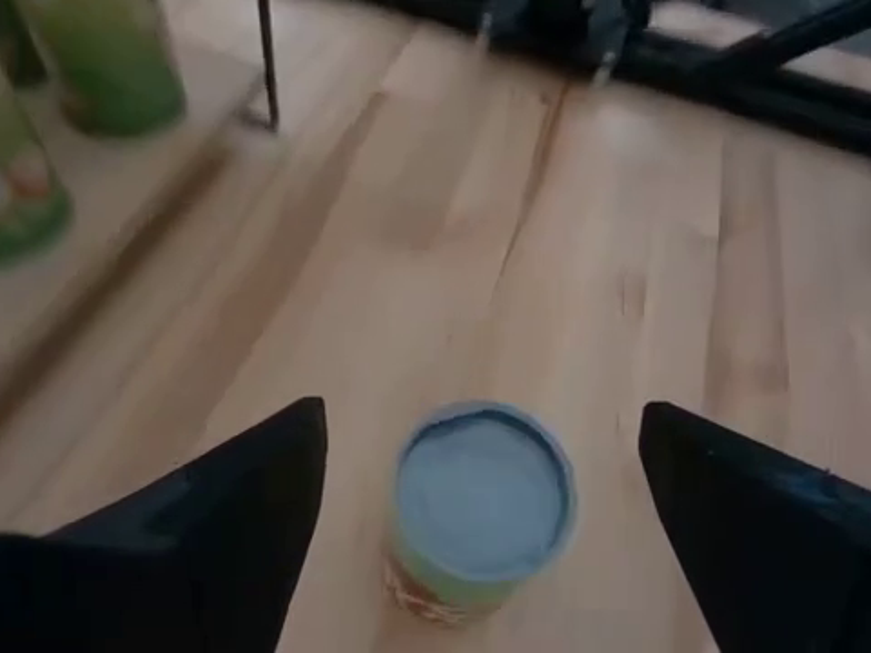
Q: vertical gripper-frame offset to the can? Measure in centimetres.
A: down: 6.9 centimetres
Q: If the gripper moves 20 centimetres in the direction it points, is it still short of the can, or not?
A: no
